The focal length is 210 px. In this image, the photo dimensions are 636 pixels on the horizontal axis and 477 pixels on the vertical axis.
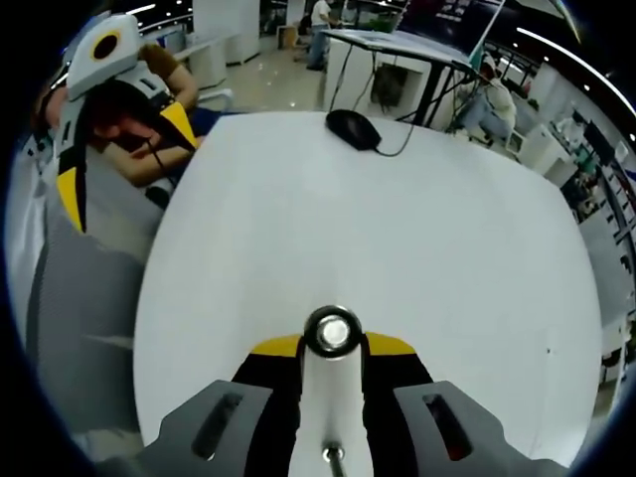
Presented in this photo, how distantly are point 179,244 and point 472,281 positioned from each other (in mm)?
363

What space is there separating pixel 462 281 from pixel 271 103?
2406 mm

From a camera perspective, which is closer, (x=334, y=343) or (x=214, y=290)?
(x=334, y=343)

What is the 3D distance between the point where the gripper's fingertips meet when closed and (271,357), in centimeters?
5.6

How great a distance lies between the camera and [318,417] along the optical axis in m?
0.141

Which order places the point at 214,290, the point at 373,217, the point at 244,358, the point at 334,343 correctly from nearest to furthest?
the point at 334,343, the point at 244,358, the point at 214,290, the point at 373,217

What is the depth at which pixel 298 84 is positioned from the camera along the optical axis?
7.283 ft

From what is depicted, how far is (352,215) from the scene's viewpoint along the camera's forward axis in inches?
9.71

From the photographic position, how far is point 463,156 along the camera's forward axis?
0.348 meters

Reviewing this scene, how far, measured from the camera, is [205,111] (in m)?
0.596

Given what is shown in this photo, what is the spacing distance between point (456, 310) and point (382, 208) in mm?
154

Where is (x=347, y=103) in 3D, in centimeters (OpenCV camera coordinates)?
(19.8, -128.9, 164.6)

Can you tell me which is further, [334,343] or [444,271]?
[444,271]

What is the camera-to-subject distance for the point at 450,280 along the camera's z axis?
214mm

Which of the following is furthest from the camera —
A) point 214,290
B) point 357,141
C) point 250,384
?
point 357,141

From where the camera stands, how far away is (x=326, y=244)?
225mm

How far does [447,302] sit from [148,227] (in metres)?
0.408

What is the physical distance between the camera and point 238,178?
265 millimetres

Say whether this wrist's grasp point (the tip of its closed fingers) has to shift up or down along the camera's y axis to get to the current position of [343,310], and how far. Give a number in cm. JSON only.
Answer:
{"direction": "up", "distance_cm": 1.8}

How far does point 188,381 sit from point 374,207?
290 millimetres

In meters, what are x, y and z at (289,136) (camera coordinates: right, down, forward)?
(-0.060, -0.177, 0.317)

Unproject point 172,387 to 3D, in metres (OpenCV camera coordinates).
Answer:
(-0.158, 0.148, 0.134)

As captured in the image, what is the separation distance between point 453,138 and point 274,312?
501 millimetres

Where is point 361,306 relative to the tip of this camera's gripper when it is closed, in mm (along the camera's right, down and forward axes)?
(30, 0, 70)

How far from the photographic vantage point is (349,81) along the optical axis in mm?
1455

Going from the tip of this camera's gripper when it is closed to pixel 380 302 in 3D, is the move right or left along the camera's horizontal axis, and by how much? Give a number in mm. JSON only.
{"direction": "right", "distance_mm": 50}

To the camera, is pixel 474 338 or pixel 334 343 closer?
pixel 334 343
